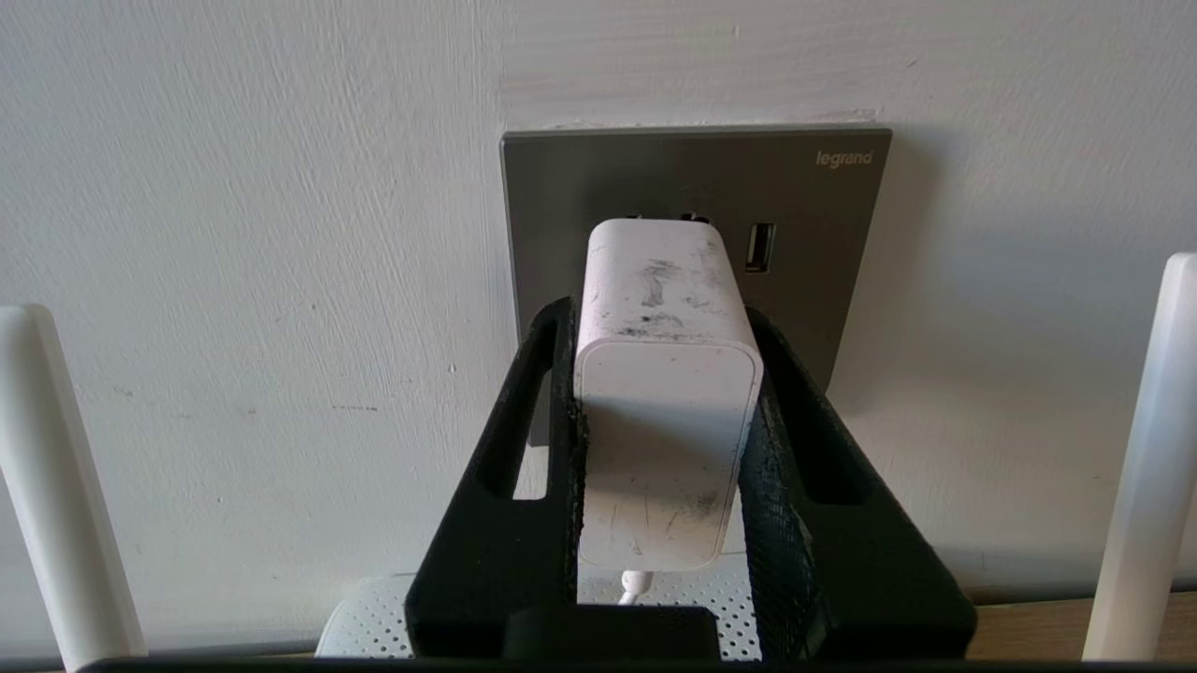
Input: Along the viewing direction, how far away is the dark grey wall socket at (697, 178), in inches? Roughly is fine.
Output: 5 in
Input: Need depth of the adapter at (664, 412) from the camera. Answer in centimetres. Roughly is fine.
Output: 10 cm
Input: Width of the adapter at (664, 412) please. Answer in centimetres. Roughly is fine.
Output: 3 cm
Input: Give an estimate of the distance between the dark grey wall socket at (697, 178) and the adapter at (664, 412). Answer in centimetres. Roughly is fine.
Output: 6 cm
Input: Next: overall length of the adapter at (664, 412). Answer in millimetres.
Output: 70 mm
